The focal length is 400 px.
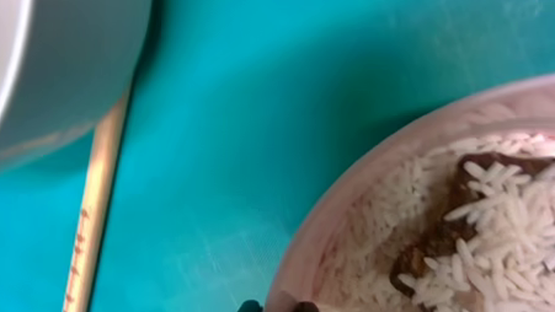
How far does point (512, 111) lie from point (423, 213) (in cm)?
2.9

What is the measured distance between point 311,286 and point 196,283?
49mm

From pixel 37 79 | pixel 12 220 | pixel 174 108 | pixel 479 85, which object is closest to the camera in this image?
pixel 37 79

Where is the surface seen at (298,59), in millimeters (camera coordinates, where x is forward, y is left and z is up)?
(112, -6, 27)

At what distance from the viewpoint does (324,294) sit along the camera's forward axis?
99 millimetres

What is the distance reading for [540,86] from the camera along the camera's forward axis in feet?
0.238

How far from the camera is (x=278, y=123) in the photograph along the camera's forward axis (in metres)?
0.116

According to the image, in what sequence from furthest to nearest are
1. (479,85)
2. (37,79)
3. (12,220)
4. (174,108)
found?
1. (12,220)
2. (174,108)
3. (479,85)
4. (37,79)

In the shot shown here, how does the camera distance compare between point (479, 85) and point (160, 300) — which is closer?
point (479, 85)

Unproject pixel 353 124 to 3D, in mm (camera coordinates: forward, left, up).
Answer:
(111, -21, 9)

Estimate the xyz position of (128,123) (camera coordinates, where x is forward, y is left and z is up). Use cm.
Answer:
(12.7, 4.7, 1.0)

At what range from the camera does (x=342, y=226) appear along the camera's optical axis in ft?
0.324

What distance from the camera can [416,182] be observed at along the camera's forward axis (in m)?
0.093

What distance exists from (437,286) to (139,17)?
10.0 cm

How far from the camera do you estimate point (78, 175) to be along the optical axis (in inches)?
5.26

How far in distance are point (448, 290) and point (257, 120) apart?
67 millimetres

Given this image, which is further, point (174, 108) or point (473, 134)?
point (174, 108)

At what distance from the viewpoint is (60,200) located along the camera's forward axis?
137 mm

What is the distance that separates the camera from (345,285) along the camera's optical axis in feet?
0.323

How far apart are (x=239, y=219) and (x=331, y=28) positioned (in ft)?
0.202

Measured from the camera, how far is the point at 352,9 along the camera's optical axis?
0.107 metres
